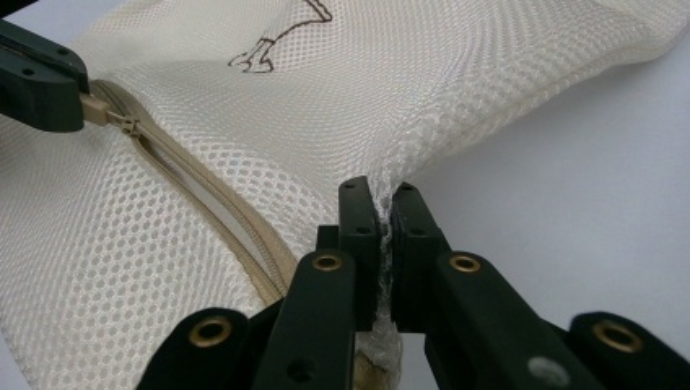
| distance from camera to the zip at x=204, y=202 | 5.2 inches |
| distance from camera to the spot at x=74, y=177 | 6.7 inches |
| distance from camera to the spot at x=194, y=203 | 5.1 inches |
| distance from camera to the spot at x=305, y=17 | 9.7 inches |
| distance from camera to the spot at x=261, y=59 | 9.6 inches |
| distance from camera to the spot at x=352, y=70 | 8.7 inches |
